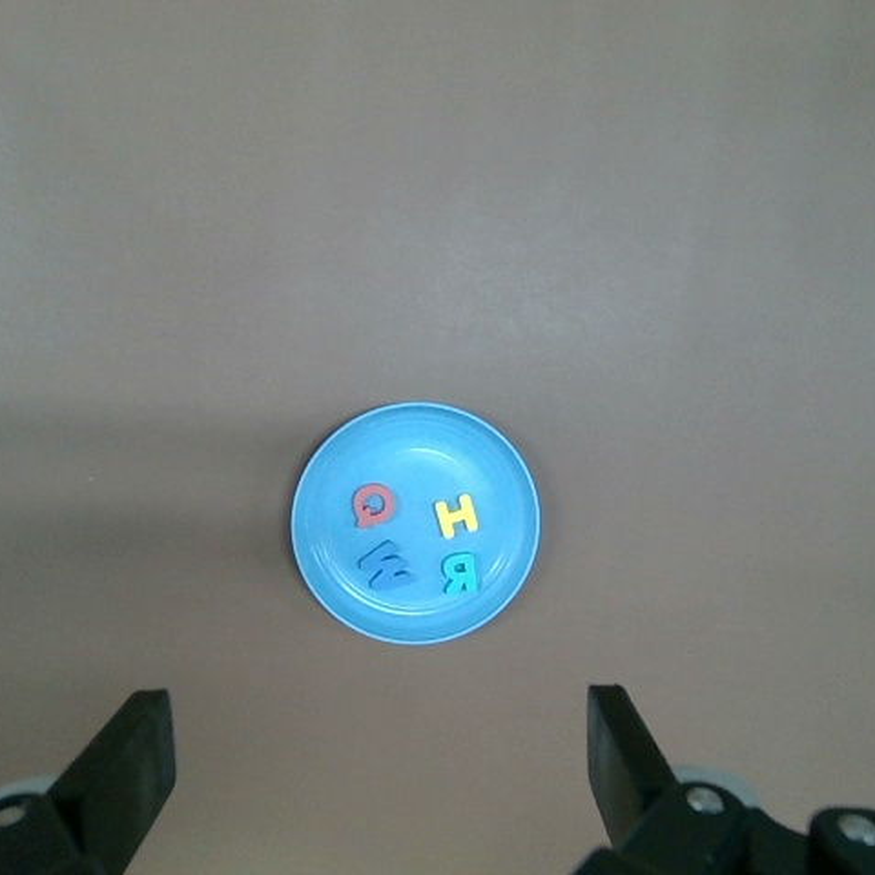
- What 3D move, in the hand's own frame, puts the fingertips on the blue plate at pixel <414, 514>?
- right by 0.3 centimeters, then down by 4.8 centimeters, then forward by 40.8 centimeters
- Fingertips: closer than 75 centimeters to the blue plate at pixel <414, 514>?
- yep
